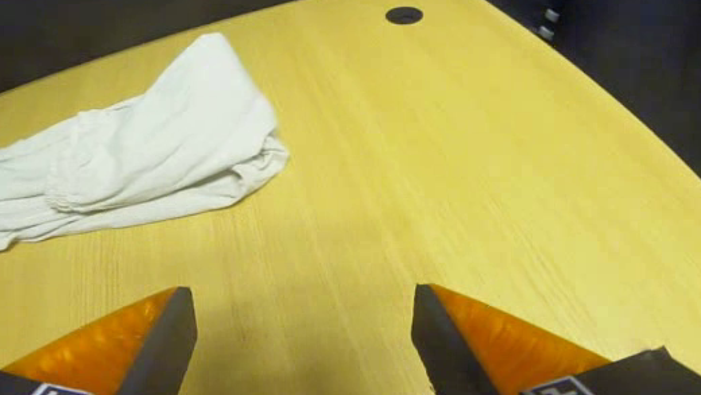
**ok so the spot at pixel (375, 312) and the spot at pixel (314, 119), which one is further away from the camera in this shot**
The spot at pixel (314, 119)

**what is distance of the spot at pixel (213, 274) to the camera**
Approximately 36.7 centimetres

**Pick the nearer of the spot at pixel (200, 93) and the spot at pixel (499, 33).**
The spot at pixel (200, 93)

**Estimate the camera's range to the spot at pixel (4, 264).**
Approximately 36.8 centimetres

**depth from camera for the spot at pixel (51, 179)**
Approximately 40.7 centimetres

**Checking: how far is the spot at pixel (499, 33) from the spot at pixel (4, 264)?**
Approximately 71.1 centimetres

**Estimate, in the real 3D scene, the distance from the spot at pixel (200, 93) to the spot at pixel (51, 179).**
Approximately 21.2 centimetres

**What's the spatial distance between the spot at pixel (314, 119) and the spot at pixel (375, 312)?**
Approximately 25.2 centimetres

